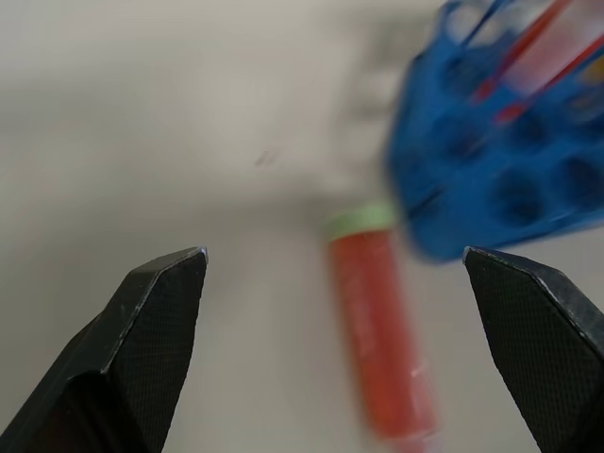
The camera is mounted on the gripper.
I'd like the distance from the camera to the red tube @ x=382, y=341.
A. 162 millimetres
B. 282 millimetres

A

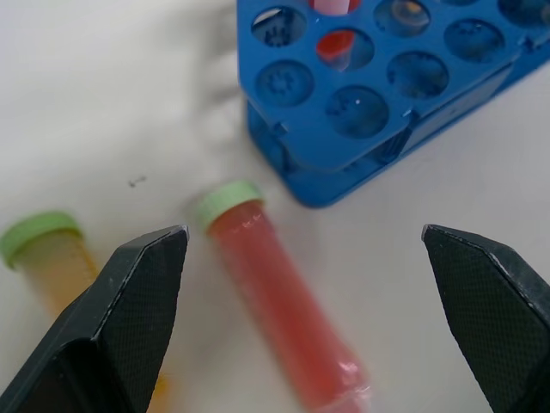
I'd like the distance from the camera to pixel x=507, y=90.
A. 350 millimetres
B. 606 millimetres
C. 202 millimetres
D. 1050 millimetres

C

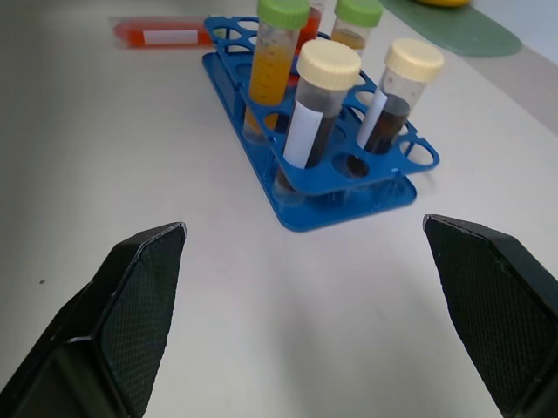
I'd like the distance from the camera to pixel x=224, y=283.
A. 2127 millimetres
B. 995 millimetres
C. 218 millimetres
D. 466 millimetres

C

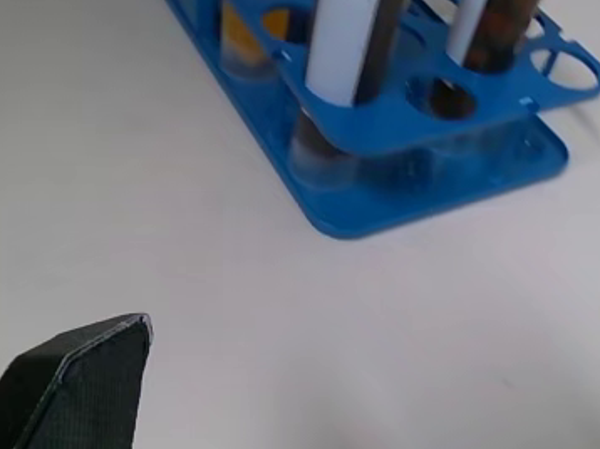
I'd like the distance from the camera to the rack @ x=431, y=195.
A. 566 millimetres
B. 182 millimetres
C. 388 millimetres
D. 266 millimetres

D

